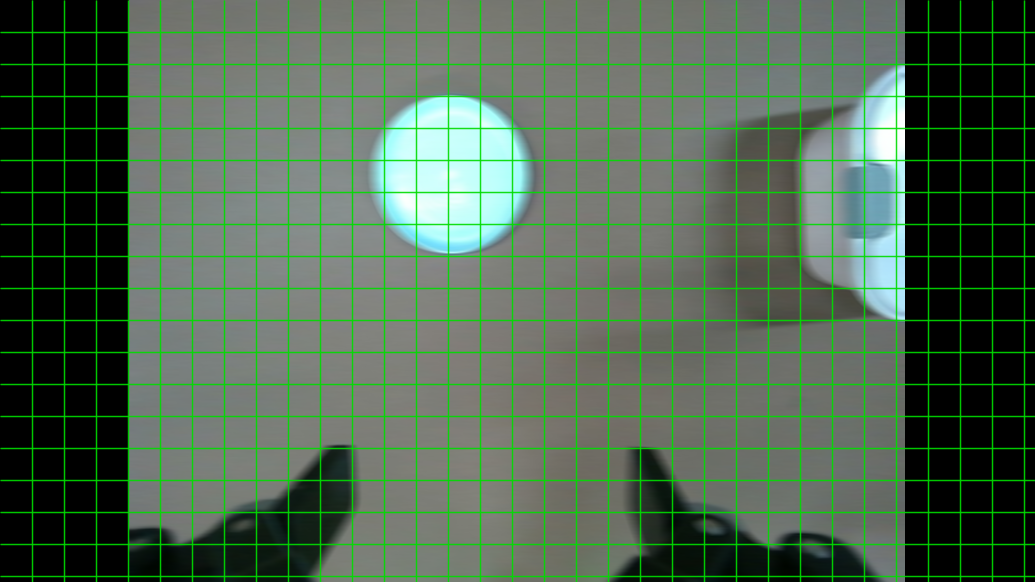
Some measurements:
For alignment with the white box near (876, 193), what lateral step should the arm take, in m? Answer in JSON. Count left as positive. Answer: {"left_m": -0.329}
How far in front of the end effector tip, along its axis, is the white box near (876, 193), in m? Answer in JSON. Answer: {"value_m": 0.267}
